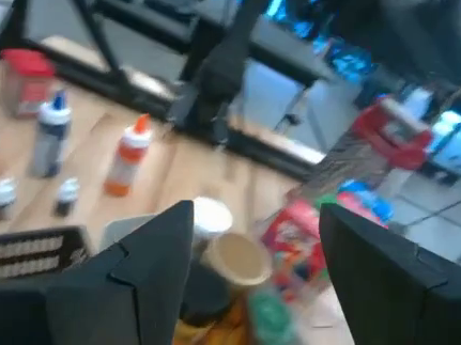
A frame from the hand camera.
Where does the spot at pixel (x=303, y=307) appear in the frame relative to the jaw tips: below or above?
below

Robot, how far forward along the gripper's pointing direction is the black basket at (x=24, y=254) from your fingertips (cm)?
15.5

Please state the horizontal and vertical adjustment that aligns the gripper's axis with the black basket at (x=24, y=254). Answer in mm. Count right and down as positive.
[-193, 131]

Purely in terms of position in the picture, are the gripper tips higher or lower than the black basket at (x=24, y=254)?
higher

